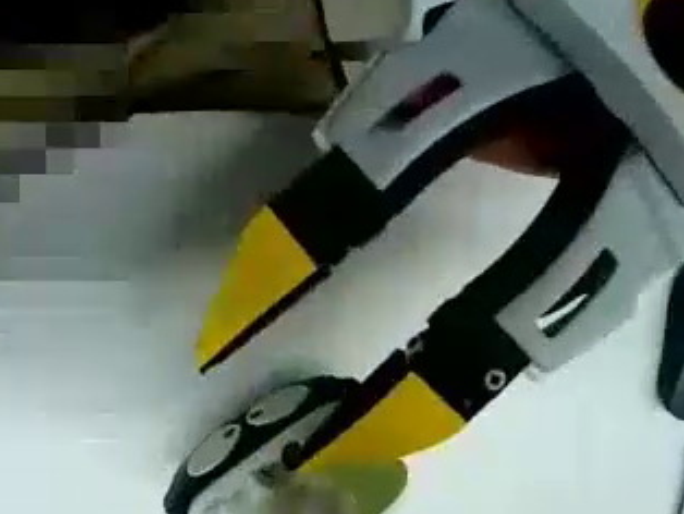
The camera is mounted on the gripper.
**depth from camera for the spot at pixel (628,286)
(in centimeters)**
roughly 10 centimeters

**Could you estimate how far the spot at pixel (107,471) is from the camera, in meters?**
roughly 0.14 meters

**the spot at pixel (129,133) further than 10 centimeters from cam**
yes

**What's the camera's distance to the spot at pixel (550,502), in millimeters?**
roughly 202 millimeters

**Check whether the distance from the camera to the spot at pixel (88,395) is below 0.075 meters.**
no

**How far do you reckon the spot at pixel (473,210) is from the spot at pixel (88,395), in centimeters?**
roughly 17 centimeters

